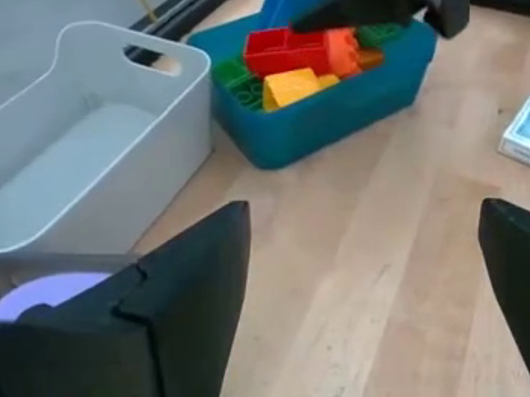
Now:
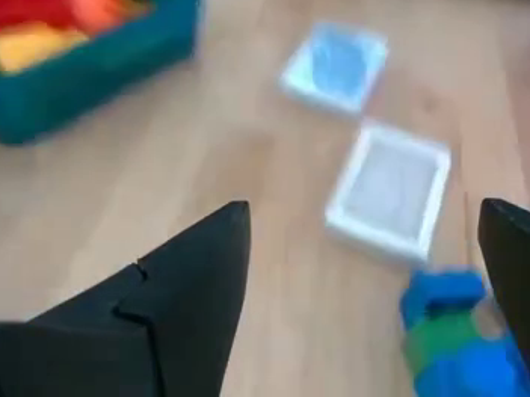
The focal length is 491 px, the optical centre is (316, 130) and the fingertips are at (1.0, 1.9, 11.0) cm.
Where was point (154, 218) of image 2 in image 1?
[389, 249]
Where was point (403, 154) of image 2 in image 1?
out of view
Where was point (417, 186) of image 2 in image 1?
out of view
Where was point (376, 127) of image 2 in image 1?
out of view
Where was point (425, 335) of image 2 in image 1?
out of view
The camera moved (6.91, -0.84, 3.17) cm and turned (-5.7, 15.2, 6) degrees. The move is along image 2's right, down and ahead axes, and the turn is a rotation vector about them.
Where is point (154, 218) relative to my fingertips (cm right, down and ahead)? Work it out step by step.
Match in image 1: (389, 249)
Lens distortion: small
Corrected for the turn = (389, 249) rotated by (5.7, -15.2, -6) degrees = (267, 196)
Disparity in x = 267 - 154 = 113 px
Pixels from centre = 267 - 316 = -49 px
Depth = (focal length * move right - pixels from centre * move ahead) / disparity = (491 * 6.91 - (-49) * 3.17) / 113 = (3392.81 - (-155.33)) / 113 = 3548.14 / 113 = 31.4 cm
Right of the camera = (x - centre x) * depth / focal length = (154 - 316) * 31.4 / 491 = -10.4 cm
Down from the camera = (y - centre y) * depth / focal length = (218 - 130) * 31.4 / 491 = 5.6 cm
From the fingertips = (right, down, depth) - fingertips = (-10.4, 5.6, 31.4) - (1.0, 1.9, 11.0) = (-11.4, 3.7, 20.4) cm
Between the fingers? no
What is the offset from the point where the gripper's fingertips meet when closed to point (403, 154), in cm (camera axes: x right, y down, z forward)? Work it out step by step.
Match in image 1: out of view, so can't triangulate
Depth ~ 34.8 cm
Right of the camera = (x - centre x) * depth / focal length = (403 - 316) * 34.8 / 491 = 6.2 cm
Down from the camera = (y - centre y) * depth / focal length = (154 - 130) * 34.8 / 491 = 1.7 cm
From the fingertips = (right, down, depth) - fingertips = (6.2, 1.7, 34.8) - (1.0, 1.9, 11.0) = (5.2, -0.2, 23.8) cm
Between the fingers? no
